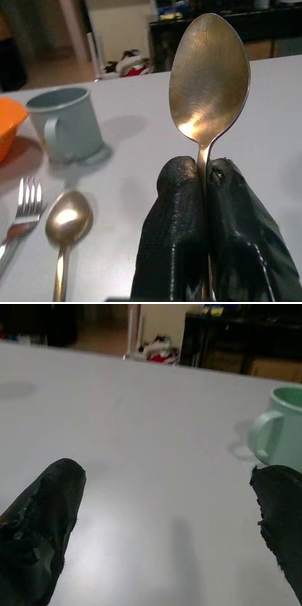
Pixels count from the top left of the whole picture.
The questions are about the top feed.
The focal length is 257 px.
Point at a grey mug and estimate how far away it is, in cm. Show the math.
Location: (65, 122)
Edges: (37, 133), (95, 117)
Apparent size = sqrt((95 - 37)^2 + (133 - 117)^2) = 60 px
Real size ≈ 7.1 cm
Distance from the camera = focal length * real size / apparent size = 257 * 7.1 / 60 = 30.4 cm
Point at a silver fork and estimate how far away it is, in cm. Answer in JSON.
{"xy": [18, 214], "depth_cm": 25.1}
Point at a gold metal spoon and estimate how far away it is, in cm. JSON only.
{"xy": [209, 81], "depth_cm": 11.4}
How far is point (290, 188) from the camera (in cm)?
25.3
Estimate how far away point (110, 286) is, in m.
0.188
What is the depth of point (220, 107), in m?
0.109
